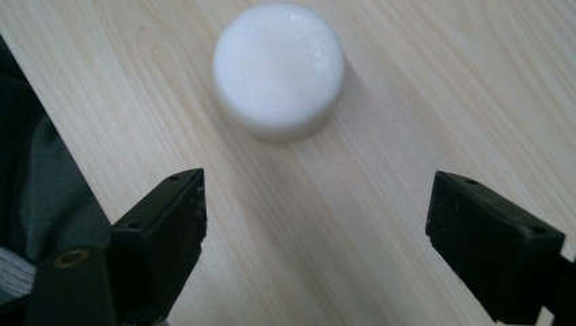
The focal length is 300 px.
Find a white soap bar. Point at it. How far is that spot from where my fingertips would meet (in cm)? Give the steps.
Where the fingertips would meet: pixel (310, 180), depth ~ 11.2 cm
White soap bar: pixel (279, 64), depth ~ 13.7 cm
Forward = object depth - fingertip depth = 13.7 - 11.2 = 2.5 cm
Right of the fingertips ~ -1.3 cm
Down from the fingertips ~ -5.2 cm
Distance = sqrt(forward**2 + right**2 + down**2) = sqrt(2.5**2 + (-1.3)**2 + (-5.2)**2) = 5.9 cm
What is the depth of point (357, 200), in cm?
16.7
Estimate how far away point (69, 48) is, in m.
0.17
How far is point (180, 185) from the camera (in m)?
0.08
